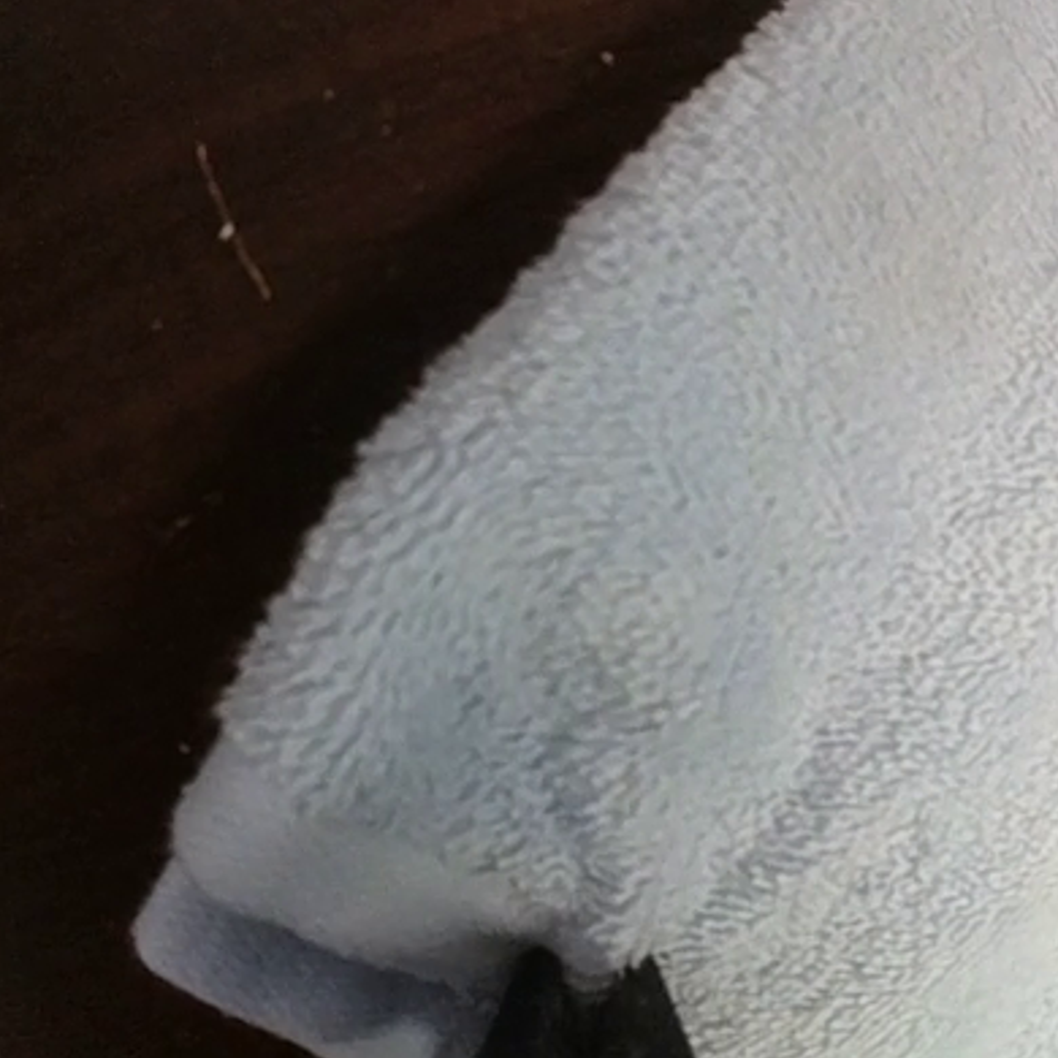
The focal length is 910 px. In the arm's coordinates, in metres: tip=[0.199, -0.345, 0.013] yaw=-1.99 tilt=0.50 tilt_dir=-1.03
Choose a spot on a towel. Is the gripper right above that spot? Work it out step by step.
Towel: at (864, 614)
Going straight down, the gripper lands at: (570, 968)
Error right in the image ≈ 0.027 m
Error up in the image ≈ 0.044 m
Image right, in the arm's axes = (cos(yaw), sin(yaw)) = (cos(-1.99), sin(-1.99)) = (-0.407, -0.913)
Image up, in the arm's axes = (-sin(yaw), cos(yaw)) = (0.913, -0.407)
Move = error right × image right + error up × image up = 0.027 × (-0.407, -0.913) + 0.044 × (0.913, -0.407) = (0.029, -0.043) m
New position = tip + move = (0.199, -0.345) + (0.029, -0.043) = (0.228, -0.388) m
Length of the move = √(0.029² + (-0.043)²) = 0.052 m
Lined up (within 0.02 m)? 0.052 ≥ 0.02, so no
